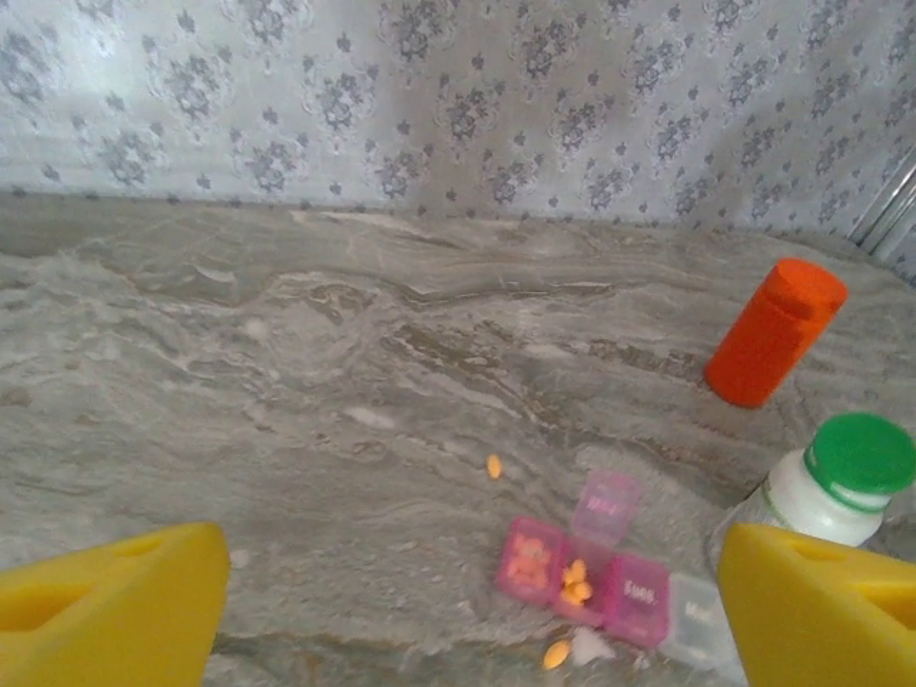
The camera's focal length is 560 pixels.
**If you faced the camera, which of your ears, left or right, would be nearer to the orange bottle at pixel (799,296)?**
left

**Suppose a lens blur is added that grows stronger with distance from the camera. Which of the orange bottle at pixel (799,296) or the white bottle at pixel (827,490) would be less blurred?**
the white bottle

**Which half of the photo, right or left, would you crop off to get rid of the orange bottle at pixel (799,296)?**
right

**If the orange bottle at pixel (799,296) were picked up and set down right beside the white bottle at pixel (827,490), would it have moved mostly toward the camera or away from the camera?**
toward the camera

